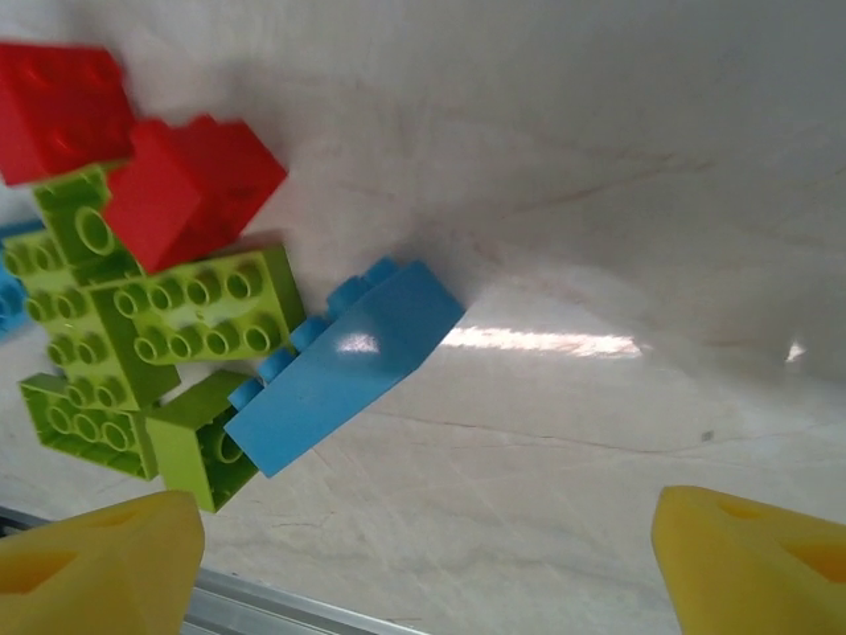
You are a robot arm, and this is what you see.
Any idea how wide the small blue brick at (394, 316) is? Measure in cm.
About 2.4 cm
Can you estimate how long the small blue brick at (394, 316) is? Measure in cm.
About 6.9 cm
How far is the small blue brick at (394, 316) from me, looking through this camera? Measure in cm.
About 11.2 cm
